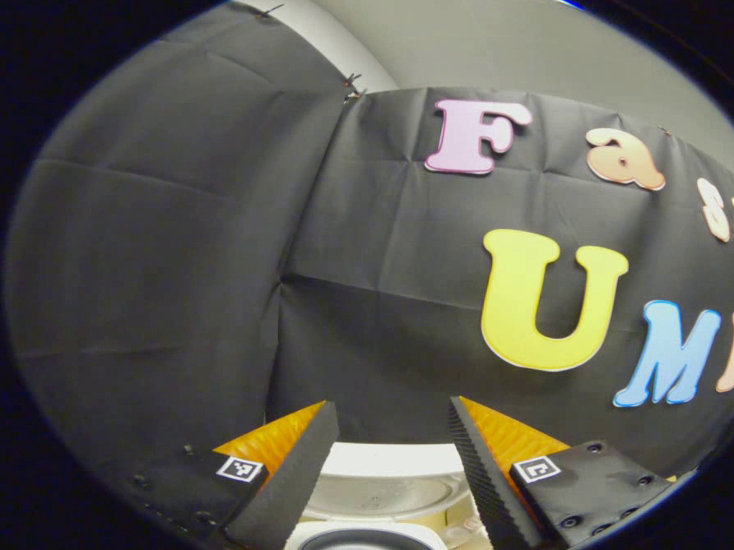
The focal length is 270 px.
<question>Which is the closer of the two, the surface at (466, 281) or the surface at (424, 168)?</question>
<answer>surface at (466, 281)</answer>
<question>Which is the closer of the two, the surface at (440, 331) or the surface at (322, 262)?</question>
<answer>surface at (440, 331)</answer>
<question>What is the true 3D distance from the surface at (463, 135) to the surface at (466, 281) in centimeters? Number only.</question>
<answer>50.6</answer>
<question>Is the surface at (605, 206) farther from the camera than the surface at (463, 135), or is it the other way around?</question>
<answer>surface at (463, 135)</answer>
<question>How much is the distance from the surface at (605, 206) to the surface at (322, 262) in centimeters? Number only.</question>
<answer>77.5</answer>
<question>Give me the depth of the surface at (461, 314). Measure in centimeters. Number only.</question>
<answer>54.7</answer>
